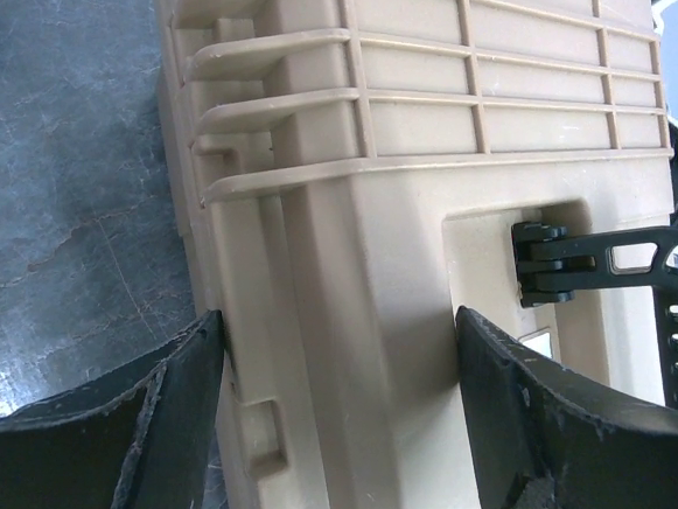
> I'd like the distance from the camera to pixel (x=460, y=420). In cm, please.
13.8 cm
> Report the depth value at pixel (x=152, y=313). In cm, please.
30.0 cm
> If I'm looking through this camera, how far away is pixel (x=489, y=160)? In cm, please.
14.8 cm
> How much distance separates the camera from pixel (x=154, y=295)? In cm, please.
30.1 cm
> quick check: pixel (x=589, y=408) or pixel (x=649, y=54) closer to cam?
pixel (x=589, y=408)
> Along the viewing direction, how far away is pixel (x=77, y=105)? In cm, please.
28.5 cm
